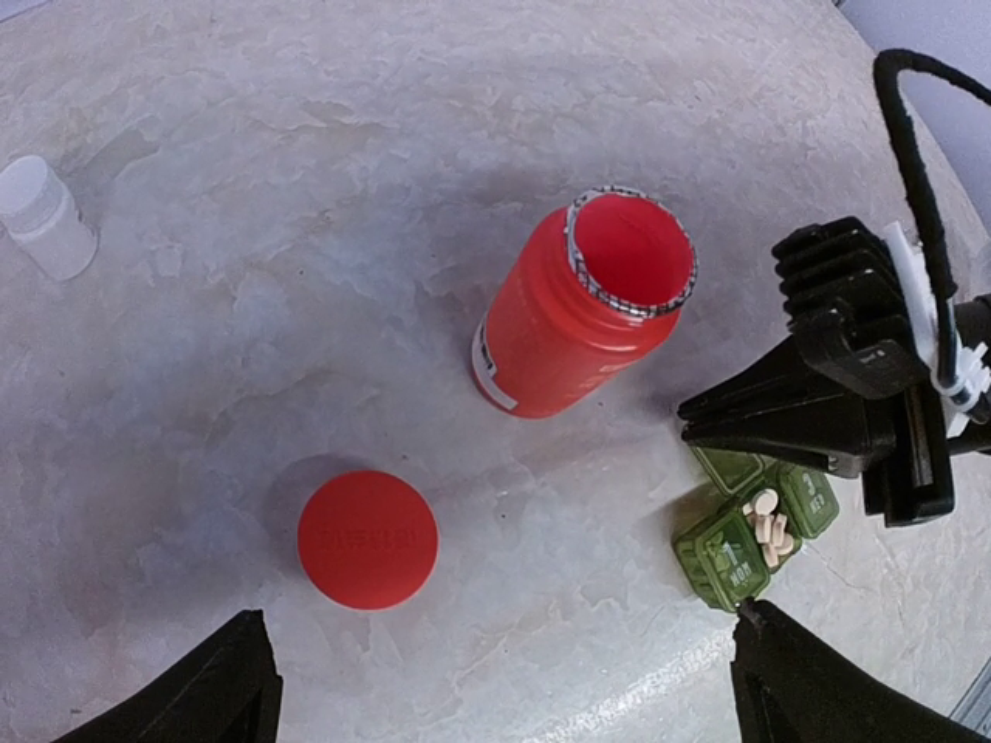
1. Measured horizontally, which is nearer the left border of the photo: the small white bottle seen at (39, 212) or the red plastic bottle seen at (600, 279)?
the small white bottle
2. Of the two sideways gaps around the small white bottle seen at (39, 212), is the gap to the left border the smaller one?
yes
